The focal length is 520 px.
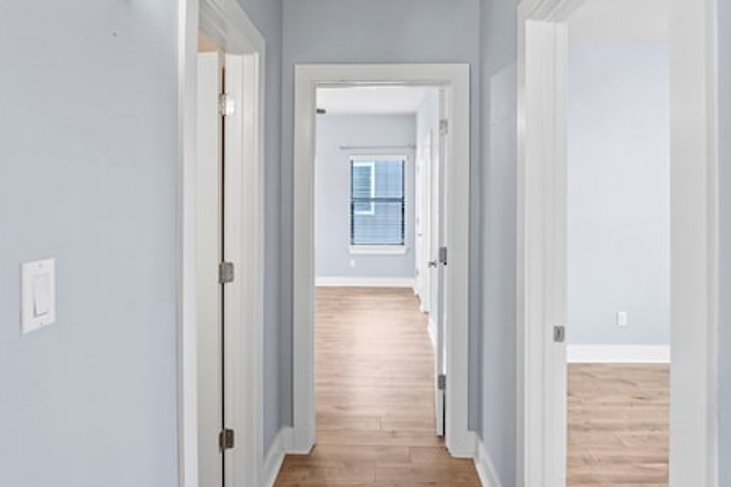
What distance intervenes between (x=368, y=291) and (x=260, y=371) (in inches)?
218

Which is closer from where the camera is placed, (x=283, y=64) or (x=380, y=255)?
(x=283, y=64)

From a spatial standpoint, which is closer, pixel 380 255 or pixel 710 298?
pixel 710 298

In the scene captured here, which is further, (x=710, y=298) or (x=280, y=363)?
(x=280, y=363)

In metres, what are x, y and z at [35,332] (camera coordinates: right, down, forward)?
(-0.53, 0.14, 0.85)

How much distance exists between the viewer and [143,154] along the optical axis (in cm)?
117

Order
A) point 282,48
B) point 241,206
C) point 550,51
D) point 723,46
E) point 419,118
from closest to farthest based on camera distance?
point 723,46, point 550,51, point 241,206, point 282,48, point 419,118

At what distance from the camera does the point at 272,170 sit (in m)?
2.58

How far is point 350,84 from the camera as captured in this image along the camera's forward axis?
9.11ft

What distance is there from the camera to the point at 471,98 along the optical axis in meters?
2.73

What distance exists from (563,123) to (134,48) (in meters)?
1.41

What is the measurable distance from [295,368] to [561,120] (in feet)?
6.15

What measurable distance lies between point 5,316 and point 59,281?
0.42ft

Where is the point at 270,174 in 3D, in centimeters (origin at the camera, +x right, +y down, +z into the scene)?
(-47, -35, 255)

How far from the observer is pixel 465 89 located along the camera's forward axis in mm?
2723

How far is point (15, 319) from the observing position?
0.80 m

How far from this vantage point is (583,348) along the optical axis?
450 cm

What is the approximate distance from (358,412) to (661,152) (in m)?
3.32

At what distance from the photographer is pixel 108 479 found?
1.08 meters

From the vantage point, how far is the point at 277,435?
109 inches

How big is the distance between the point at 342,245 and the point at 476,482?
5.92 m

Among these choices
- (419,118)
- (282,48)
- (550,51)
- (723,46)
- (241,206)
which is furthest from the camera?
(419,118)

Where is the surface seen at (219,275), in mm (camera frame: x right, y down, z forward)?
(-620, 131, 2232)
